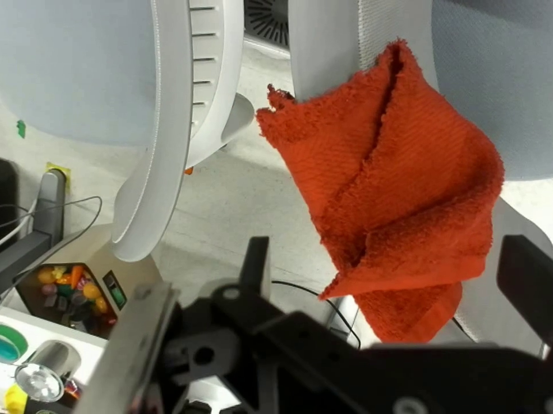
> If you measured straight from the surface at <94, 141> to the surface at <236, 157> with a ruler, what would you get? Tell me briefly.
roughly 50.9 cm
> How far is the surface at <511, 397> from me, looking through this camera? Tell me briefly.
7.9 cm or so.
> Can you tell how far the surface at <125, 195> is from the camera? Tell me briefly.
54.4 cm or so.
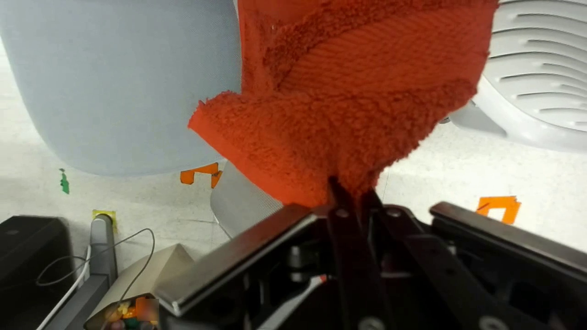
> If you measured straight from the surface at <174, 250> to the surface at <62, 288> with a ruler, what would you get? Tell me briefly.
roughly 39.9 cm
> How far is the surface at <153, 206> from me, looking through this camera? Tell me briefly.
124.3 cm or so.
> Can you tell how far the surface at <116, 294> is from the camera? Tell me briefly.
113.4 cm or so.
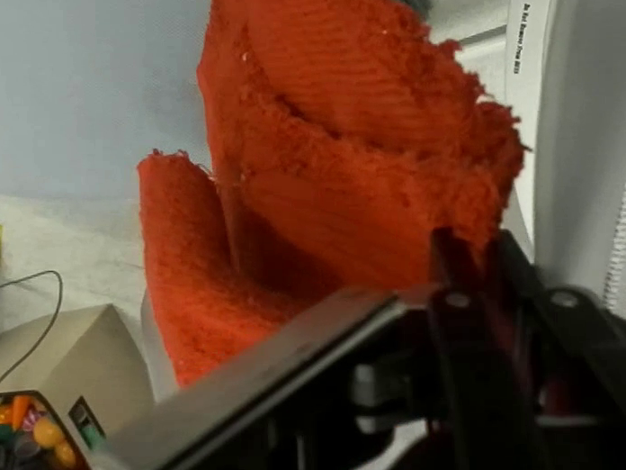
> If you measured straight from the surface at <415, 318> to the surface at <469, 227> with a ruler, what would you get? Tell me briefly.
roughly 4.8 cm
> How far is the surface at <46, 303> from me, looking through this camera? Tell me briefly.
141.0 cm or so.
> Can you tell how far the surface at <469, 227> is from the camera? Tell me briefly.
16.7 cm or so.
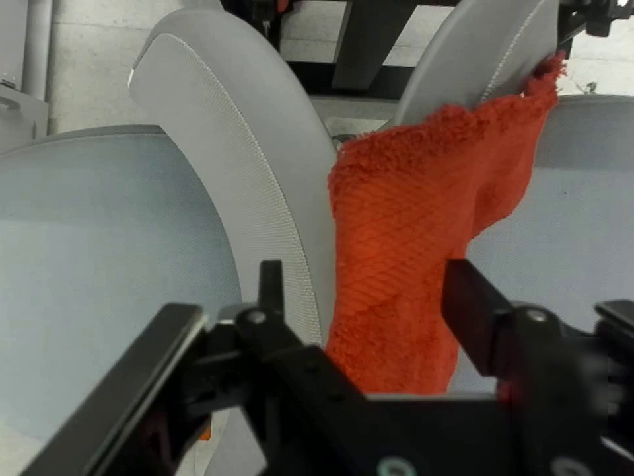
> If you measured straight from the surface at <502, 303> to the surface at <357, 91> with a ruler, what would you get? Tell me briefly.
roughly 101.0 cm
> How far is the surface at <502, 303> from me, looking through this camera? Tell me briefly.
13.9 cm or so.
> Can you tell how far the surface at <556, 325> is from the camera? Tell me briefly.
12.9 cm or so.
